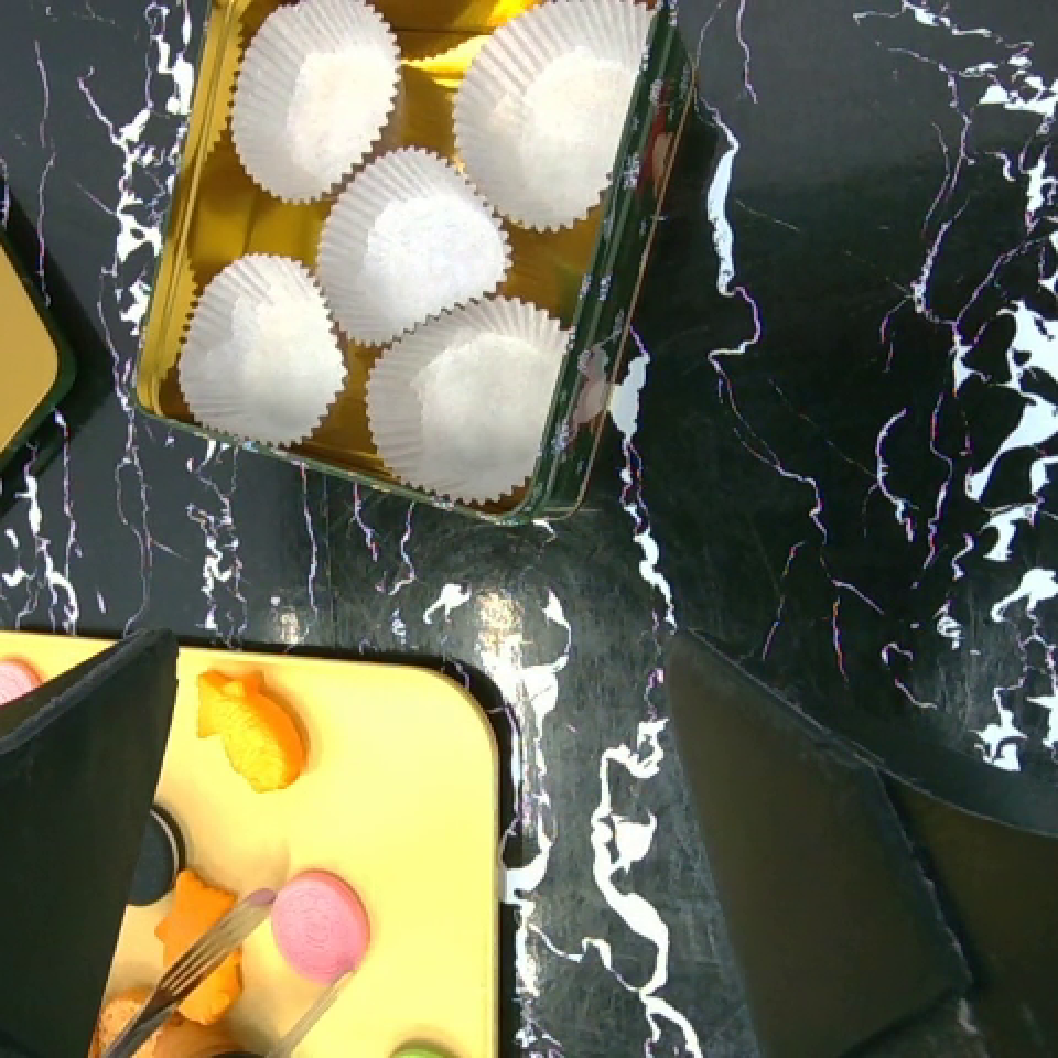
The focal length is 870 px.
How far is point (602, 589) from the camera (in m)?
0.31
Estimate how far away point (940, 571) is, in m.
0.26
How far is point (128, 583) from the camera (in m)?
0.41
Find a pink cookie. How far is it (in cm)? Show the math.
Pixel: (318, 913)
Edges: (283, 889), (358, 964)
Size in the image = sqrt((358 - 283)**2 + (964 - 889)**2) = 106 px
Actual size ~ 4.3 cm
Distance = focal length * actual size / size in the image = 870 * 4.3 / 106 = 35.3 cm
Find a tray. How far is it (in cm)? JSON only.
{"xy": [391, 805], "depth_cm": 34.6}
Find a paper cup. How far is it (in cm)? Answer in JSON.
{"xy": [415, 247], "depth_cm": 30.2}
